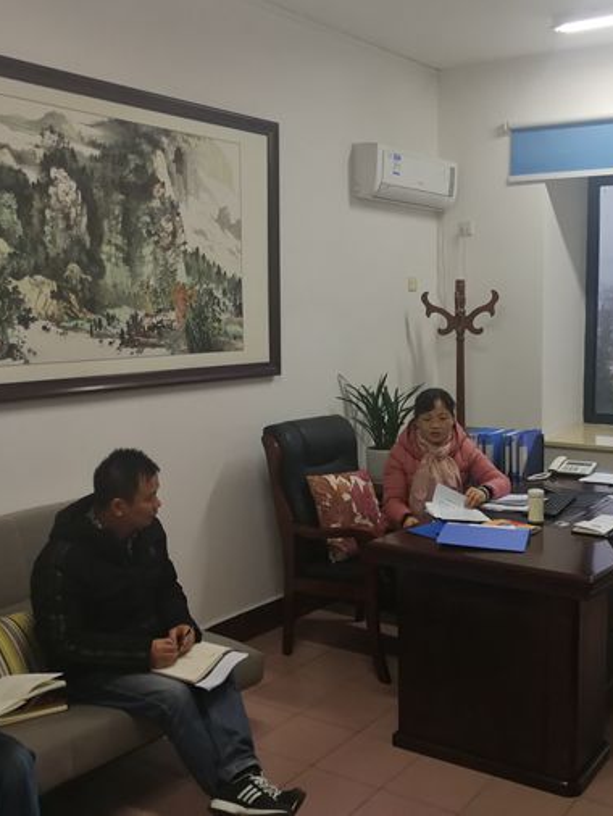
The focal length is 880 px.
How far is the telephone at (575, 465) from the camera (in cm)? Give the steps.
Opposite edges: (549, 464), (595, 470)
Actual span across the line of sight ≈ 23.5 cm
Apparent span = √((595 - 549)² + (470 - 464)²) = 46 px
Depth = focal length × actual span / apparent span = 880 × 23.5 / 46 = 449.6 cm
